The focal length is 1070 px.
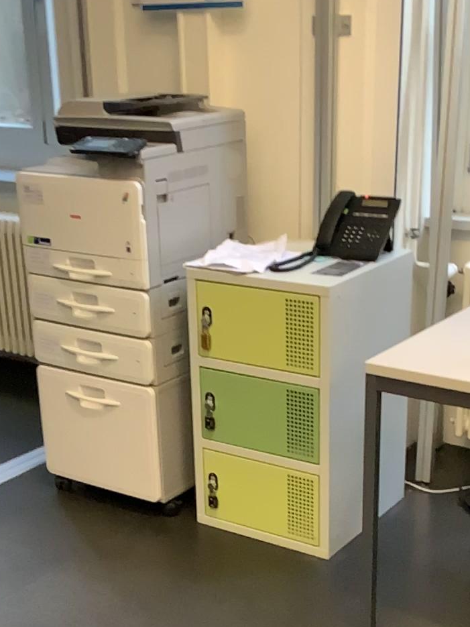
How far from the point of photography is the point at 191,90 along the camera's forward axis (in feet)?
12.0

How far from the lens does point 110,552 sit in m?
3.10

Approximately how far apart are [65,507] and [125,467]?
0.84ft

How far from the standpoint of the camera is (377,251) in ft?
10.2

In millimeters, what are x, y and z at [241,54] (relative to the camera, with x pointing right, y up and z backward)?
(20, 812, -3485)

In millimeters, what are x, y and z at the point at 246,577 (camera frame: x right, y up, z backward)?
(32, -739, -2928)

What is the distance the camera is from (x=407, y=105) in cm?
328

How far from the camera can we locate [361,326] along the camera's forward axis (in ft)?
9.75

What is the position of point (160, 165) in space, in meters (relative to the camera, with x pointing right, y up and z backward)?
(-0.21, 0.42, -3.11)

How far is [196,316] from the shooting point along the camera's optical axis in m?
3.17

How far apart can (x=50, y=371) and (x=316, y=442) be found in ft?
3.09

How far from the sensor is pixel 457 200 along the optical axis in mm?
3689

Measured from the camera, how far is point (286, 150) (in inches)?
135

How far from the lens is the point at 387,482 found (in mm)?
3241
